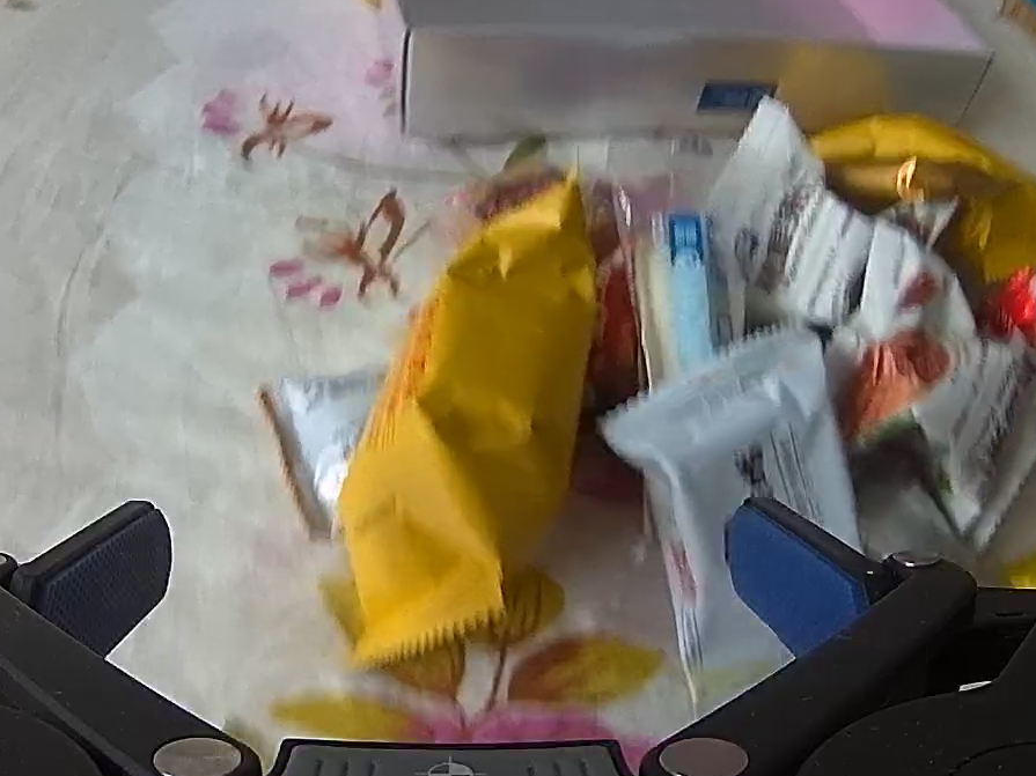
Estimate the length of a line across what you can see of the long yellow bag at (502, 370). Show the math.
Physical span ~ 12.2 cm
Edges: (382, 662), (578, 189)
Span in the image = sqrt((578 - 382)**2 + (662 - 189)**2) = 512 px
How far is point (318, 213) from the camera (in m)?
0.29
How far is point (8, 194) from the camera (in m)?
0.28
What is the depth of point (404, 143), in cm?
31.3
